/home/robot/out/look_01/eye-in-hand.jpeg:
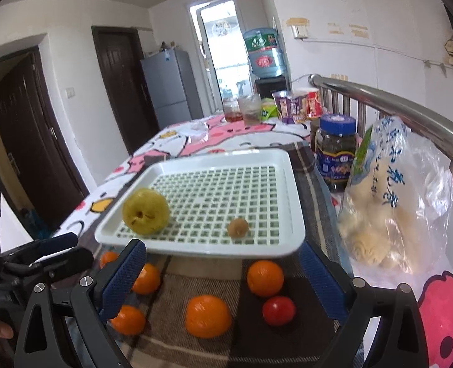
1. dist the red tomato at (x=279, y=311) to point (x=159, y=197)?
8.1 inches
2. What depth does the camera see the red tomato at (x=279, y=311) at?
5.5 inches
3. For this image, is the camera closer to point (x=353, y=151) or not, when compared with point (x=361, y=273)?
no
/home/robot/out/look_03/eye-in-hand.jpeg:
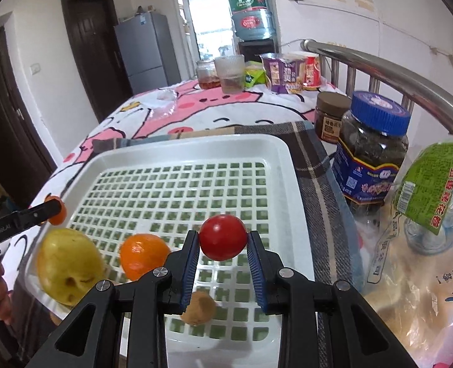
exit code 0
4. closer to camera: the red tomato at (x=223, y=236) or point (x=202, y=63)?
the red tomato at (x=223, y=236)
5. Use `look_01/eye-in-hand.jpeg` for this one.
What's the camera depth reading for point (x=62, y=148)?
51.3 inches
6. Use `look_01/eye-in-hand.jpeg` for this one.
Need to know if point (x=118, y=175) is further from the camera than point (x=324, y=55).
no
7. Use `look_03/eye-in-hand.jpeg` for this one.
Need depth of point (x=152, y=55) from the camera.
68.5 inches
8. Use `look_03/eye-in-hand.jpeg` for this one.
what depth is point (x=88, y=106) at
55.9 inches
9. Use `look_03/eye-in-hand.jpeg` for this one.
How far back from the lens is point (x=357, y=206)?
6.5 inches
